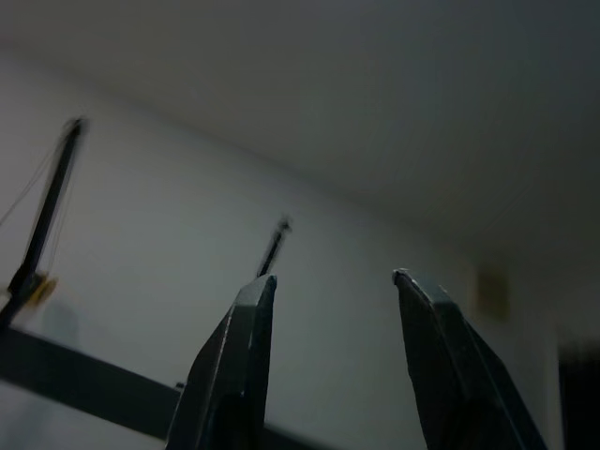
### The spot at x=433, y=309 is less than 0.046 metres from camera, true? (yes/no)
No

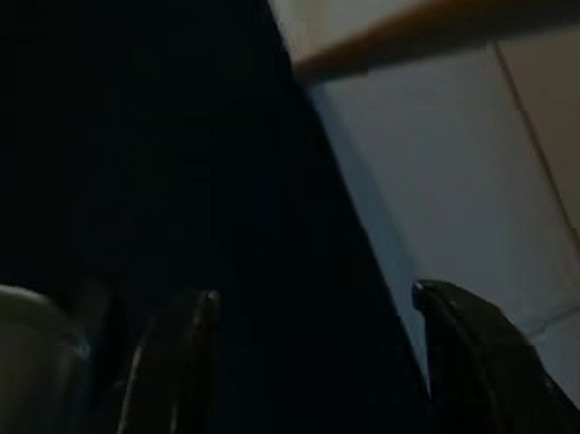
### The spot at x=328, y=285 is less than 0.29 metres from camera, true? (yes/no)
No

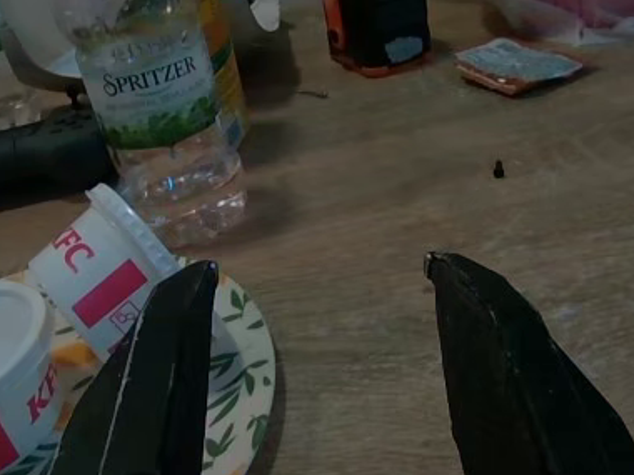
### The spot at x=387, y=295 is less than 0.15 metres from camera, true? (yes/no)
No

